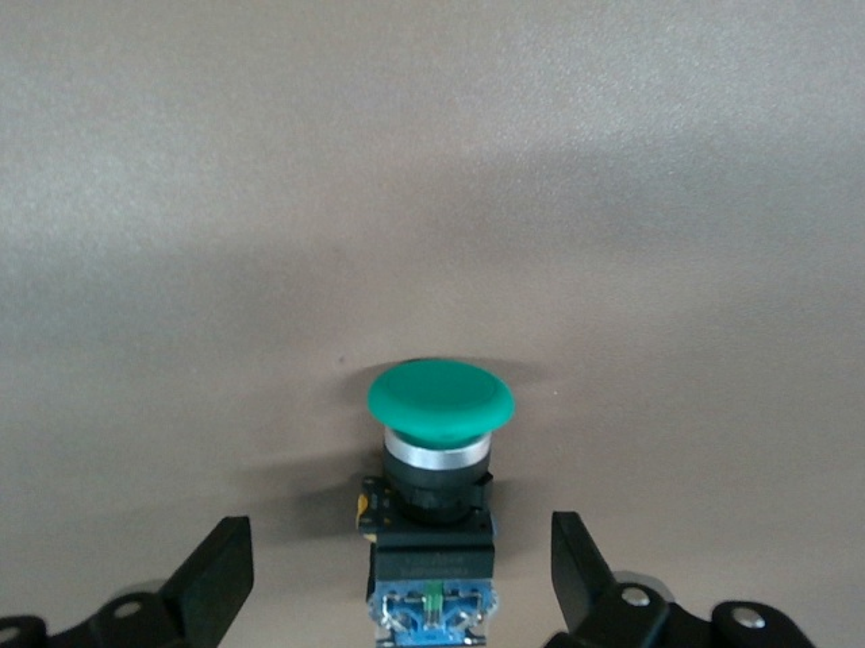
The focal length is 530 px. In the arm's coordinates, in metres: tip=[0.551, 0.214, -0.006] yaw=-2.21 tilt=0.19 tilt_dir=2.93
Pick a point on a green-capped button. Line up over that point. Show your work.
Green-capped button: pixel (439, 405)
Spot straight below the gripper: (403, 527)
Gap right in the picture ≈ 0.010 m
Gap up in the picture ≈ 0.051 m
Picture right, in the arm's axes = (cos(yaw), sin(yaw)) = (cos(-2.21), sin(-2.21)) = (-0.597, -0.803)
Picture up, in the arm's axes = (-sin(yaw), cos(yaw)) = (0.803, -0.597)
Move = gap right × picture right + gap up × picture up = 0.010 × (-0.597, -0.803) + 0.051 × (0.803, -0.597) = (0.035, -0.038) m
Target = tip + move = (0.551, 0.214) + (0.035, -0.038) = (0.586, 0.176) m
Length of the move = √(0.035² + (-0.038)²) = 0.052 m
Already lined up (within 0.02 m)? 0.052 ≥ 0.02, so no
